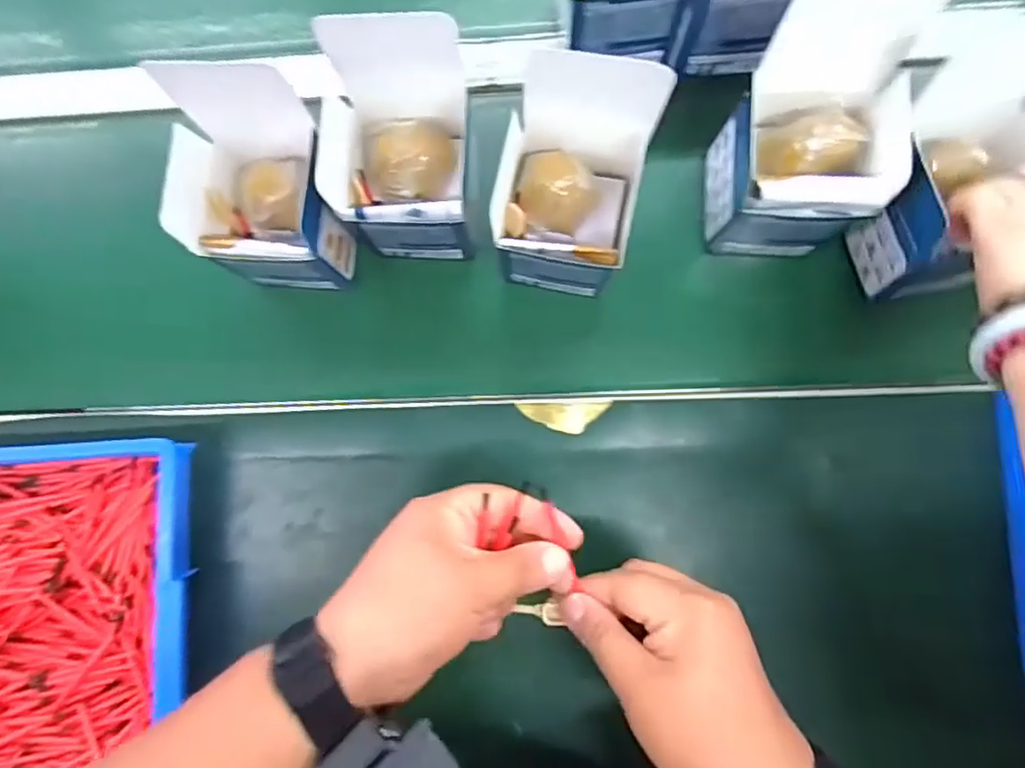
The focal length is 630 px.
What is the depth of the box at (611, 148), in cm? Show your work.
Endpoints: (607, 55), (537, 287)
True span ≈ 16.7 cm
Span in pixels = √((607 − 537)² + (287 − 55)²) = 242 px
Depth = focal length × true span / span in pixels = 630 × 16.7 / 242 = 43.5 cm
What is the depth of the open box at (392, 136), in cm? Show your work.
Endpoints: (386, 13), (397, 256)
True span ≈ 16.6 cm
Span in pixels = √((397 − 386)² + (256 − 13)²) = 243 px
Depth = focal length × true span / span in pixels = 630 × 16.6 / 243 = 43.0 cm
